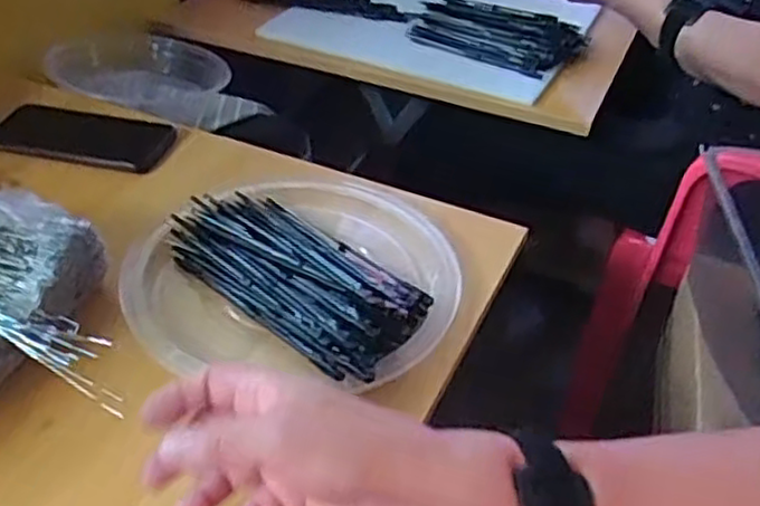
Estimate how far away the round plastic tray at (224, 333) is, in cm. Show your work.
Endpoints: (122, 266), (462, 299)
True size ~ 24.8 cm
Size in the image = sqrt((462 - 122)**2 + (299 - 266)**2) = 342 px
Focal length ~ 770 px
Distance = focal length * true size / size in the image = 770 * 24.8 / 342 = 55.8 cm
